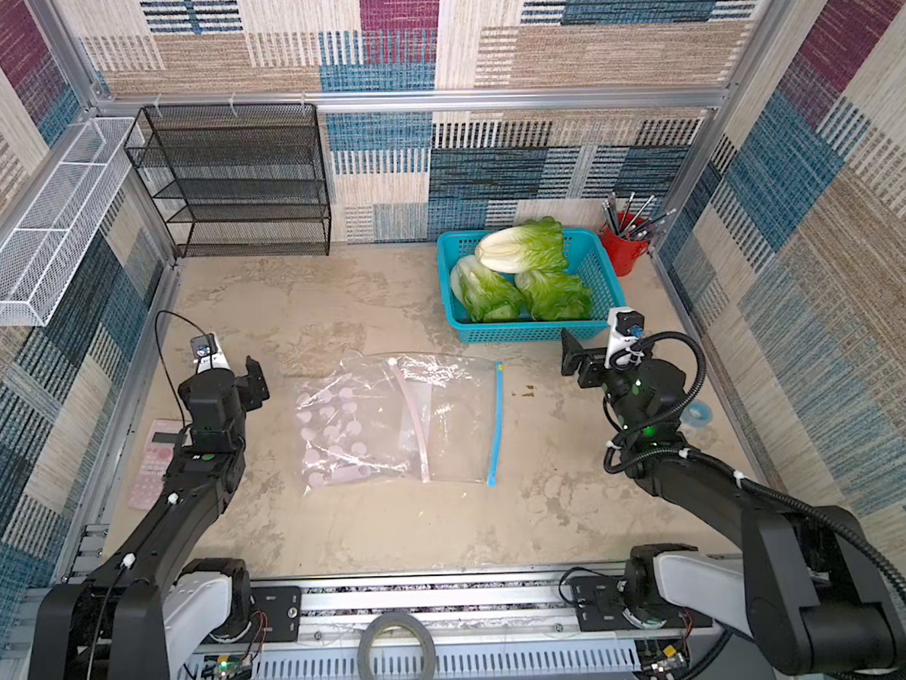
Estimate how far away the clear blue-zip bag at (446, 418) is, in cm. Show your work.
Real size ≈ 24.5 cm
Endpoints: (444, 482), (449, 354)
Size in the image = √((449 - 444)² + (482 - 354)²) = 128 px
Focal length ≈ 510 px
Distance from the camera = focal length × real size / size in the image = 510 × 24.5 / 128 = 97.6 cm
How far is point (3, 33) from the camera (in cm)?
74.6
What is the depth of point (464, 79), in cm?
94.8
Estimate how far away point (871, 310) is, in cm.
69.8
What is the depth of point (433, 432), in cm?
93.2
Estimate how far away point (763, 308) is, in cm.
91.3
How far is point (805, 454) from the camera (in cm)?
83.2
